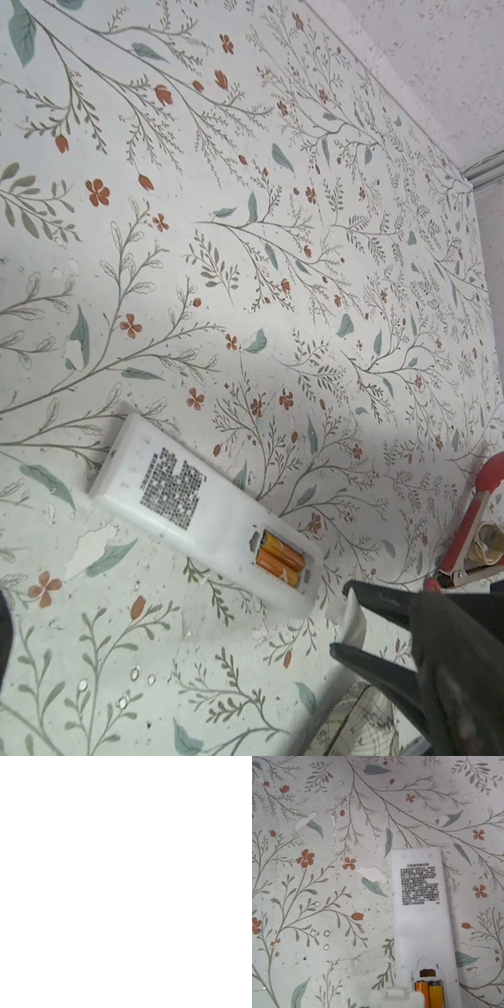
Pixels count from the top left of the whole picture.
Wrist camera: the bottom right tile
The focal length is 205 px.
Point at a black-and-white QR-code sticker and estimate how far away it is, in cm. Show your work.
Position in the image: (420, 886)
Opposite edges: (418, 863), (421, 904)
Apparent span = √((421 - 418)² + (904 - 863)²) = 41 px
Actual span ≈ 3.6 cm
Depth = focal length · actual span / apparent span = 205 · 3.6 / 41 = 18.0 cm
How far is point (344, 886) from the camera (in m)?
0.202
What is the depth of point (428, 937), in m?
0.165
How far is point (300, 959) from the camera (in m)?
0.180
